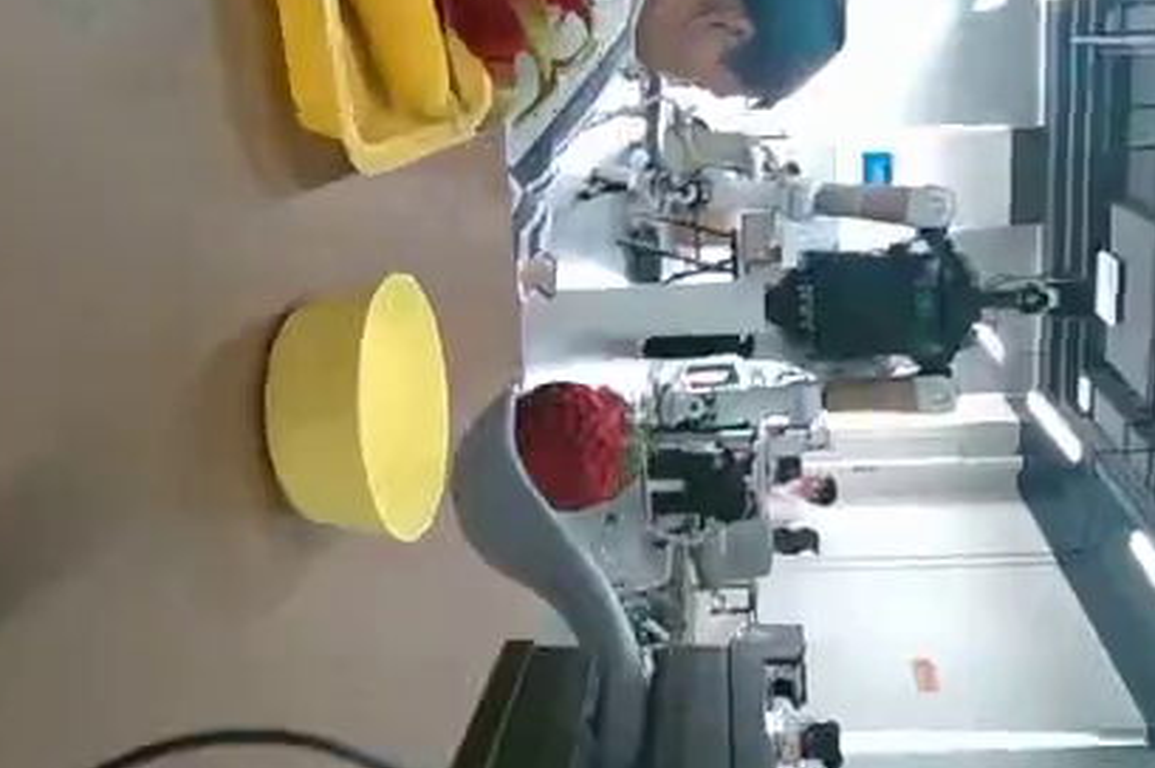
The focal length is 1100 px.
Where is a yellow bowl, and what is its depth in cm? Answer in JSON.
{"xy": [357, 374], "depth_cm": 43.0}
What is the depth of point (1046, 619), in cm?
703.8
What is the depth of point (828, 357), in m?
2.453
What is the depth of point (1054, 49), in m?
7.008
